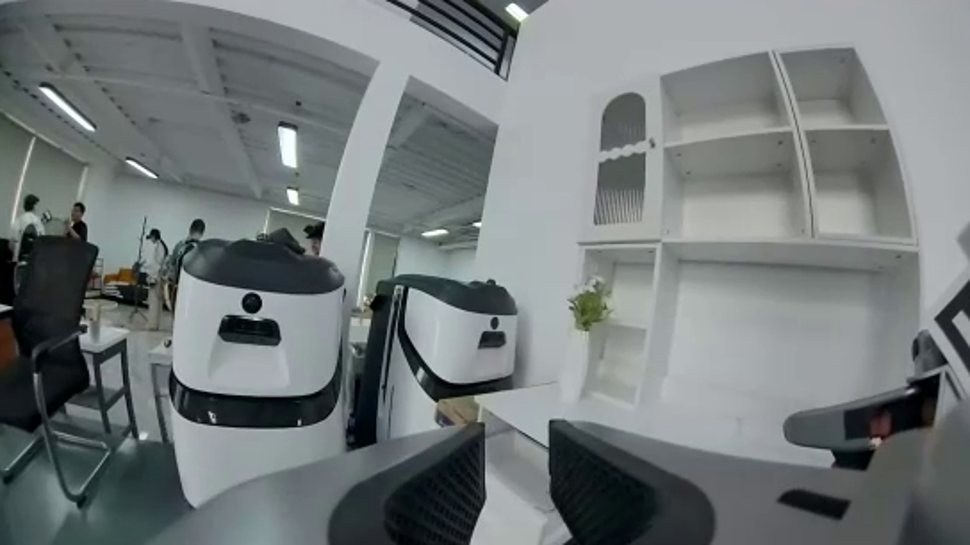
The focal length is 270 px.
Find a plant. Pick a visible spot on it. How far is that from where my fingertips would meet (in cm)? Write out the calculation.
Where the fingertips would meet: at (534, 420), depth ≈ 11.0 cm
Plant: at (591, 307), depth ≈ 74.8 cm
Forward = object depth − fingertip depth = 74.8 − 11.0 = 63.8 cm
Right of the fingertips ≈ 20.4 cm
Down from the fingertips ≈ -2.4 cm
Straight-line distance = √(forward² + right² + down²) = √(63.8² + 20.4² + (-2.4)²) = 67.0 cm
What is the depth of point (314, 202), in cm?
437.8
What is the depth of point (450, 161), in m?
2.999
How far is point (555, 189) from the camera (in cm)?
138.2
